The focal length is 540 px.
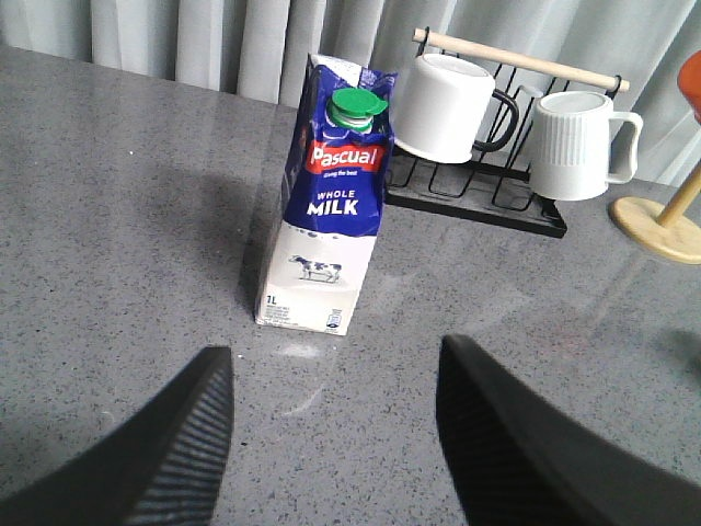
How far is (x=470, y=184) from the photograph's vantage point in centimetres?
70.2

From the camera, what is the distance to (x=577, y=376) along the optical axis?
47.6 centimetres

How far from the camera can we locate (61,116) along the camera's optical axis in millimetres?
587

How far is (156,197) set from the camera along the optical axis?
20.46 inches

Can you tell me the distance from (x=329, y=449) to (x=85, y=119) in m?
0.452

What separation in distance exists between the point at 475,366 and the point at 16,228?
45.7 centimetres

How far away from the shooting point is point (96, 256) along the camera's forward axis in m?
0.441

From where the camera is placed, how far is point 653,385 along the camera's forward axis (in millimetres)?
489

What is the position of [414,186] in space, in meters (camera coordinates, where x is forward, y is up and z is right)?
(0.653, 0.063, 0.077)

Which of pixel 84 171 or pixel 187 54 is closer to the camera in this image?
pixel 84 171

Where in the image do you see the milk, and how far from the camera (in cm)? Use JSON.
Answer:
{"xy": [328, 208], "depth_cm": 35.6}

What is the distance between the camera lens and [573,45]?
2.457ft

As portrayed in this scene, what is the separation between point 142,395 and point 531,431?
13.01 inches

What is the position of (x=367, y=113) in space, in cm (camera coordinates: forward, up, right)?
(33.2, 7.7, 1.0)

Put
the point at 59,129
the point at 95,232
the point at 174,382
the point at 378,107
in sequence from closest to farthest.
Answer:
the point at 174,382, the point at 378,107, the point at 95,232, the point at 59,129

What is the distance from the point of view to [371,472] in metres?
0.354

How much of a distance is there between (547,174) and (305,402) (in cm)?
38.0

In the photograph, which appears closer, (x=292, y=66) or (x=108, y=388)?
(x=108, y=388)
